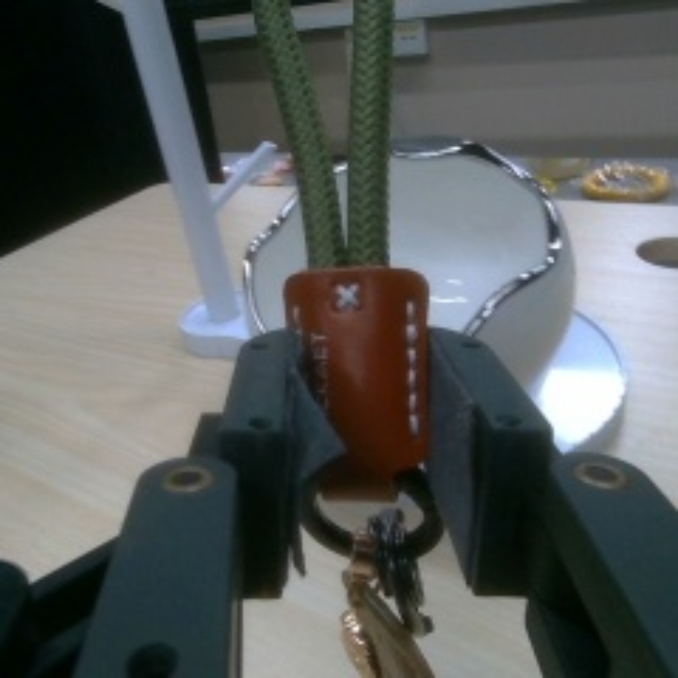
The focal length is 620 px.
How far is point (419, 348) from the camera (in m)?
0.095
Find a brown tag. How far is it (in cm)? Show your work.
Position in the image: (351, 306)
Edges: (357, 269), (357, 498)
Size in the image = 498 - 269 = 229 px
Actual size ≈ 3.5 cm
Distance = focal length × actual size / size in the image = 620 × 3.5 / 229 = 9.5 cm
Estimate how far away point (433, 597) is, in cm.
21.0
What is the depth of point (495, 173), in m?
0.250
